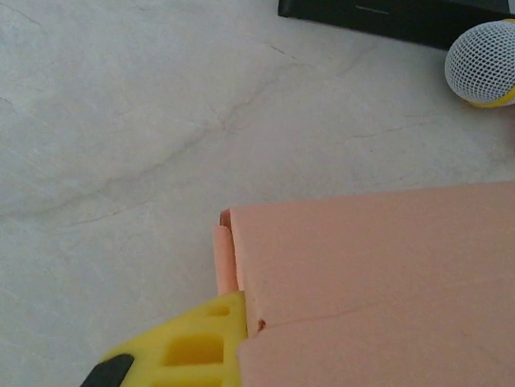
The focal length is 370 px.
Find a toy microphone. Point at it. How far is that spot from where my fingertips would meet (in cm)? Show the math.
Where the fingertips would meet: at (251, 314), depth ≈ 9.3 cm
Toy microphone: at (502, 63), depth ≈ 20.9 cm
Ahead = object depth − fingertip depth = 20.9 − 9.3 = 11.6 cm
Right of the fingertips ≈ 14.3 cm
Down from the fingertips ≈ -9.8 cm
Total distance = √(ahead² + right² + down²) = √(11.6² + 14.3² + (-9.8)²) = 20.9 cm
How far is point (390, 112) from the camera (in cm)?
23.9
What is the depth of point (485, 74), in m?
0.215
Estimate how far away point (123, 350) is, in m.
0.064
